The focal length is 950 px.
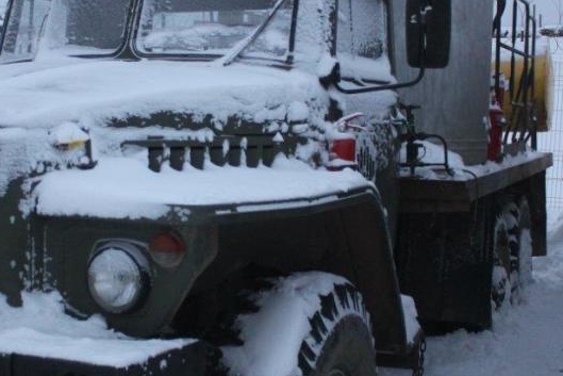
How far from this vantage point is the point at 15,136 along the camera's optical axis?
9.96 ft

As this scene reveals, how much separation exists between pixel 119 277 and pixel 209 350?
588 mm

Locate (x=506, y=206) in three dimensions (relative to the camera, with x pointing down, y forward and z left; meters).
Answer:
(0.14, 7.48, -1.72)

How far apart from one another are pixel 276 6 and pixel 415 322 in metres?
1.73

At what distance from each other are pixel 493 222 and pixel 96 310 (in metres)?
4.26

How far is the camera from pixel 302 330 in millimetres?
3481

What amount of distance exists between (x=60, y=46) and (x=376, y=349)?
2069mm

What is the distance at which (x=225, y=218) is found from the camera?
296 cm

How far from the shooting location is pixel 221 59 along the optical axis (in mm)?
4040

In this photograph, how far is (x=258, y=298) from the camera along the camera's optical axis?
3584mm

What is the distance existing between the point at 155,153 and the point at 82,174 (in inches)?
12.7

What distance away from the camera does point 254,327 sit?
136 inches

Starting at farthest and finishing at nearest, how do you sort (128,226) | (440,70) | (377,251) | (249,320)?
(440,70) > (377,251) > (249,320) > (128,226)

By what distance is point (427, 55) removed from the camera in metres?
4.49

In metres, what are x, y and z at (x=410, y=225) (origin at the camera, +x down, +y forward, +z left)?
(0.23, 5.92, -0.78)

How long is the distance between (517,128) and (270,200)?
5122 mm

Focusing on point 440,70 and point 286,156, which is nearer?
point 286,156

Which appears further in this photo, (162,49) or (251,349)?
(162,49)

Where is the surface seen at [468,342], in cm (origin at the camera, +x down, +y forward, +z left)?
(101, 640, -122)

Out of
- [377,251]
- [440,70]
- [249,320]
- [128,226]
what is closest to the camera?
[128,226]

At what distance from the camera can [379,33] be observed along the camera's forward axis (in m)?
5.03

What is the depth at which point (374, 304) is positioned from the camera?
170 inches

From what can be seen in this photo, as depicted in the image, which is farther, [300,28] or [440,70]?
[440,70]
